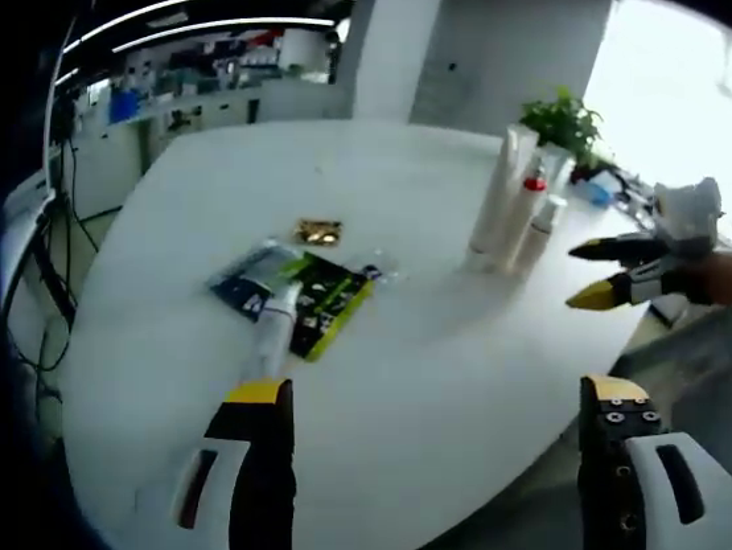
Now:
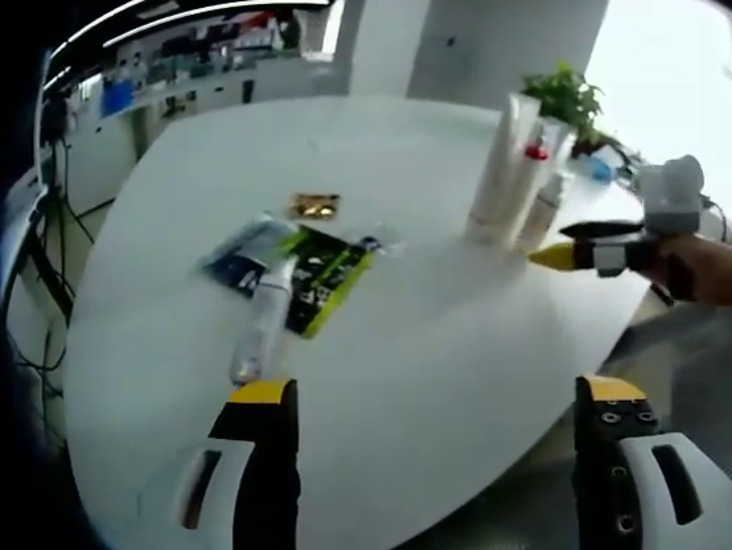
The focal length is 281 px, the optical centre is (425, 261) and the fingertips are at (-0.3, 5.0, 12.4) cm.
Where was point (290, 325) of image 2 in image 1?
[293, 349]
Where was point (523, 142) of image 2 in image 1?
[522, 172]
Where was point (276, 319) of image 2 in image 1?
[280, 342]
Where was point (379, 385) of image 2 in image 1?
[380, 407]
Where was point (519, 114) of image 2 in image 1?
[518, 145]
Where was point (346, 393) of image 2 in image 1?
[348, 413]
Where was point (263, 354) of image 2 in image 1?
[267, 377]
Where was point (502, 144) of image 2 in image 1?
[501, 175]
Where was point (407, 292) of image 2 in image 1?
[407, 320]
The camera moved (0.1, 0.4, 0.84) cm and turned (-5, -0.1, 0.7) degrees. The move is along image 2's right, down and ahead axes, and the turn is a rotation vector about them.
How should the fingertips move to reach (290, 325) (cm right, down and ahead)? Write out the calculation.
In image 1: (293, 349)
Lens distortion: too large to triangulate
Depth ≈ 20.6 cm
Right of the camera ≈ -11.1 cm
Down from the camera ≈ 5.2 cm
Offset = (right, down, depth) - fingertips = (-11.1, 5.2, 20.6) - (-0.3, 5.0, 12.4) = (-10.8, 0.2, 8.2) cm
Would the fingertips close on that exact spot? no
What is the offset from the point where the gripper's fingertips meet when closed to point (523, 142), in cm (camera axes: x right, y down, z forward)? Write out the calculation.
In image 1: (522, 172)
Lens distortion: too large to triangulate
Depth ≈ 27.5 cm
Right of the camera ≈ 10.7 cm
Down from the camera ≈ -13.1 cm
Offset = (right, down, depth) - fingertips = (10.7, -13.1, 27.5) - (-0.3, 5.0, 12.4) = (11.0, -18.1, 15.1) cm
Would the fingertips close on that exact spot? no
